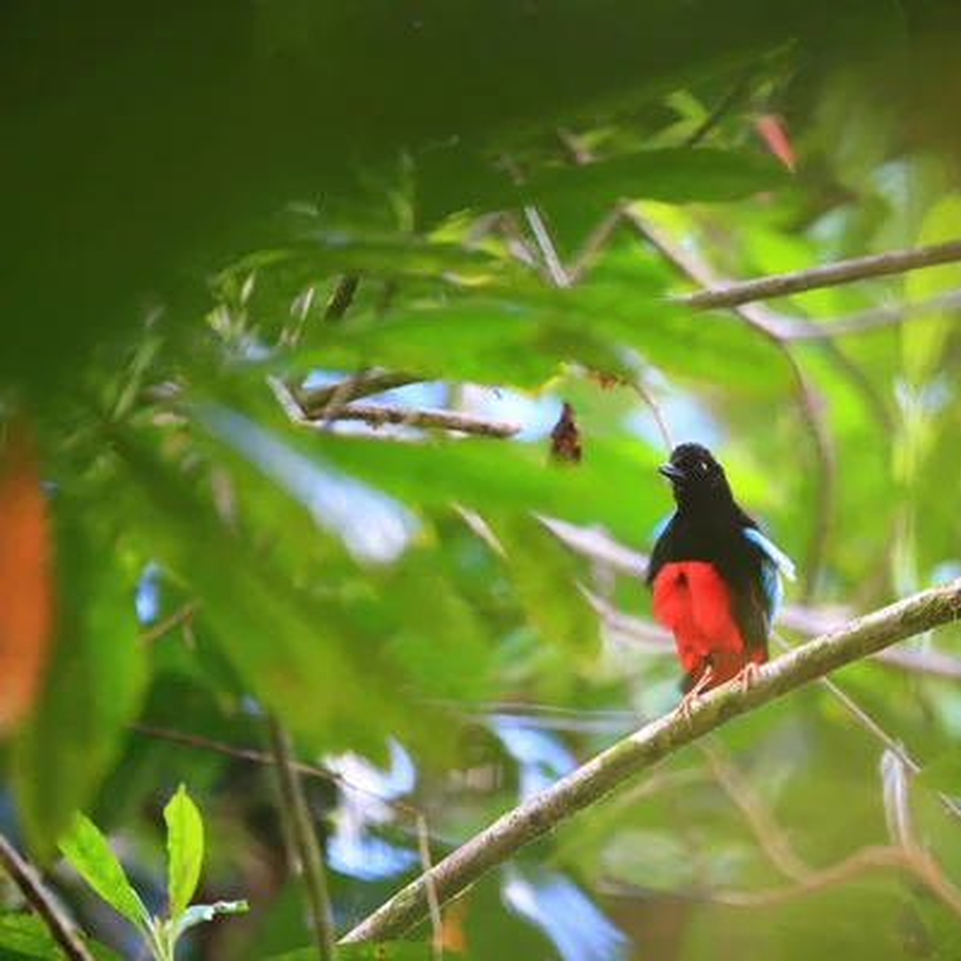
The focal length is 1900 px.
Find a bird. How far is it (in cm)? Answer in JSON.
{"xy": [712, 577], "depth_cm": 129.1}
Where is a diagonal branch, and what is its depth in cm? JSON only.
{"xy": [834, 659], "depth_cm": 115.7}
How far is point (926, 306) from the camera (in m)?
1.311
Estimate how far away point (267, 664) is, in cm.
88.3
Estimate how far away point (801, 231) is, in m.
1.307
